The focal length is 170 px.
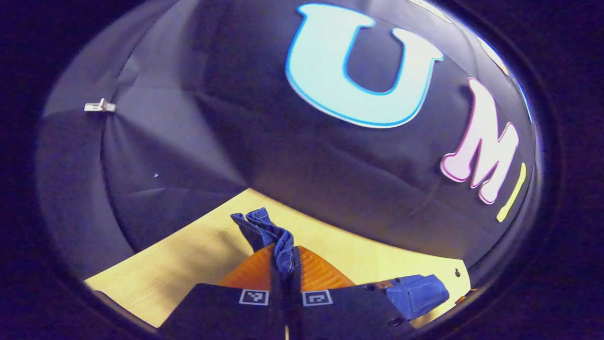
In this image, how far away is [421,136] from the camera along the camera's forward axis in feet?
0.866

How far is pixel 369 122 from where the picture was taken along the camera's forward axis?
0.273 m

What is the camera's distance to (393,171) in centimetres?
31.0

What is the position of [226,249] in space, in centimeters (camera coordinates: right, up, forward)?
(-15.6, -19.1, 29.6)

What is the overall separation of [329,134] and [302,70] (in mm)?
142

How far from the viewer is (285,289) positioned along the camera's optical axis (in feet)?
0.229

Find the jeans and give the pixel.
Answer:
(418, 299)

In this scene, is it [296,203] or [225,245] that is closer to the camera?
[225,245]

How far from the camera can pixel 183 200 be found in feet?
1.389

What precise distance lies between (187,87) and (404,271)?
825mm

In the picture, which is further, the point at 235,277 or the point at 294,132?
the point at 294,132

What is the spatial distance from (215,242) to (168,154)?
0.947 feet

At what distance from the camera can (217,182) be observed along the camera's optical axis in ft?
1.423

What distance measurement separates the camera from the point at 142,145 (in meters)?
0.298

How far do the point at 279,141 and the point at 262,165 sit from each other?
8.2cm

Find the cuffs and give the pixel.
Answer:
(264, 229)

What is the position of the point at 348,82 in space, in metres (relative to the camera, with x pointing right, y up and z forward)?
(0.082, 0.167, 0.245)

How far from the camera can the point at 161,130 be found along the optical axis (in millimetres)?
313

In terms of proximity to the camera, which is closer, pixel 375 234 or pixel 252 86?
pixel 252 86
